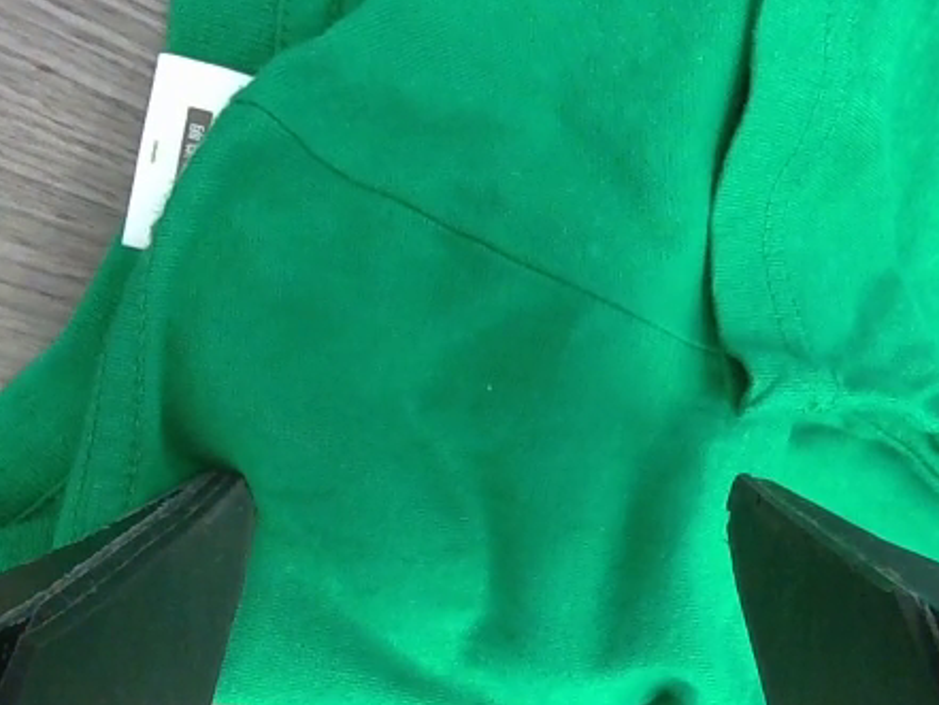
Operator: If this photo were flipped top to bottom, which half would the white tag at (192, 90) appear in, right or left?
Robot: Left.
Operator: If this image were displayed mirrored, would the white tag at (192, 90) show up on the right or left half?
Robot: Right.
